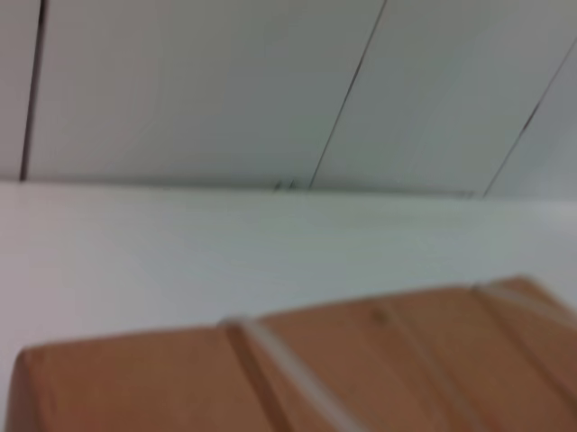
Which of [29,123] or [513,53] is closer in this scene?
[29,123]

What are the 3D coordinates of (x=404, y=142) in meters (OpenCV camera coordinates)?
(0.149, -0.093, 0.675)

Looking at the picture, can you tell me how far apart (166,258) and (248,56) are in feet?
0.689

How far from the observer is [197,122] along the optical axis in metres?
0.544

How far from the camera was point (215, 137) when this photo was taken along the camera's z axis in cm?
56.3

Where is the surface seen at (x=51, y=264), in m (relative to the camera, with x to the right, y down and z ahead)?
(-0.174, 0.035, 0.419)

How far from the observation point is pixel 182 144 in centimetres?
55.0

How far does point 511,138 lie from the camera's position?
2.480 ft

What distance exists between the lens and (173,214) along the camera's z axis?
1.717 ft

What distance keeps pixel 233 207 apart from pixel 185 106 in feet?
0.366

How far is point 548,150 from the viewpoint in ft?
2.647

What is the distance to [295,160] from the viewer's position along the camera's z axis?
62.5cm

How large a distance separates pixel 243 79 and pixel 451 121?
289 mm

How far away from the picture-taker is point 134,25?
46.0 cm

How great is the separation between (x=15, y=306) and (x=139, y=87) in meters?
0.219

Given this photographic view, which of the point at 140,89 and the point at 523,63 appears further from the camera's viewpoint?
the point at 523,63

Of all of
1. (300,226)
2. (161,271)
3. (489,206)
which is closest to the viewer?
(161,271)

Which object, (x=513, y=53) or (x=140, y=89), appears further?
(x=513, y=53)

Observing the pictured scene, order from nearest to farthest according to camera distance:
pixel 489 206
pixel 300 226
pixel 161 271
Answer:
pixel 161 271 → pixel 300 226 → pixel 489 206

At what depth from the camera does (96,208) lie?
0.498 metres

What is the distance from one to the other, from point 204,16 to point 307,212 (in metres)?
0.227

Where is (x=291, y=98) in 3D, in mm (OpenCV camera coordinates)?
(10, -125, 573)

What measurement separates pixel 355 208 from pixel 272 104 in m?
0.163
